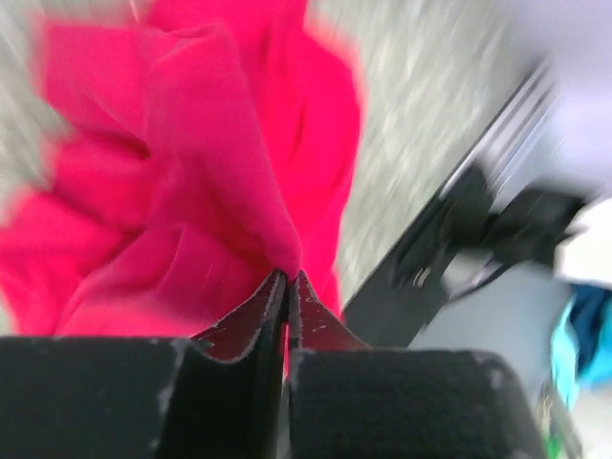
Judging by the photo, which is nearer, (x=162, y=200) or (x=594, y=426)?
(x=162, y=200)

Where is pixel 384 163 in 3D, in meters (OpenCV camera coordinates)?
(0.085, -0.073, 0.397)

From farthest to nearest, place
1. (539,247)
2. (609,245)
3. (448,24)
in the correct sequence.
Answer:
(448,24)
(539,247)
(609,245)

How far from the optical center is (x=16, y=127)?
8.97 inches

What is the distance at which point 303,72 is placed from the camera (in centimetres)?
31.0

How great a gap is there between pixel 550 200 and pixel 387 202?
6.07 inches

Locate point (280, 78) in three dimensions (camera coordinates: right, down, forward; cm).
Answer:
(-1.9, -12.4, 30.2)

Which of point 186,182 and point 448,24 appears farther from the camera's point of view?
point 448,24

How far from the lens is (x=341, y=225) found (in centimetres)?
37.8

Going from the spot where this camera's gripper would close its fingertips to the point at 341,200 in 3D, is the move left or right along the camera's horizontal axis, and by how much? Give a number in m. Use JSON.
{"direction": "right", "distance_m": 0.040}

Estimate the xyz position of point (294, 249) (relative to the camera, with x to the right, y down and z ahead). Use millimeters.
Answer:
(-4, 7, 158)

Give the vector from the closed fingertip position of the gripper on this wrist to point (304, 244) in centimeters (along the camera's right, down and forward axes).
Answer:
(0.6, -0.7, 18.3)

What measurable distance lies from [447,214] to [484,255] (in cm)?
6.5

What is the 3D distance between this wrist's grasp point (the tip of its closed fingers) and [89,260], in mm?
164

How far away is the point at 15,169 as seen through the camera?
0.758 ft

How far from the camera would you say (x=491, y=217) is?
40.4cm

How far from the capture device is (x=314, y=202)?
33.4 cm

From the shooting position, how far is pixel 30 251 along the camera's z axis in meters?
0.228

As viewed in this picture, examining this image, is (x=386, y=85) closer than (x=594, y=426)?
Yes

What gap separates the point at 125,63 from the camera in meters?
0.231

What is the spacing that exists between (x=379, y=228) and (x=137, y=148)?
10.07 inches

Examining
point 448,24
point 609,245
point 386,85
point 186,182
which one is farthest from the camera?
point 448,24

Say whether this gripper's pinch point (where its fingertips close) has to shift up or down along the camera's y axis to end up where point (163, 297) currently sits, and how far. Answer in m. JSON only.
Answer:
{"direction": "down", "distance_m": 0.023}

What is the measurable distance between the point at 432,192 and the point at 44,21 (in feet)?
1.279

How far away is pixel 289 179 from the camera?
1.068 feet

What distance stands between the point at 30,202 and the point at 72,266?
0.154 feet

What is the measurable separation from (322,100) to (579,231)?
251 millimetres
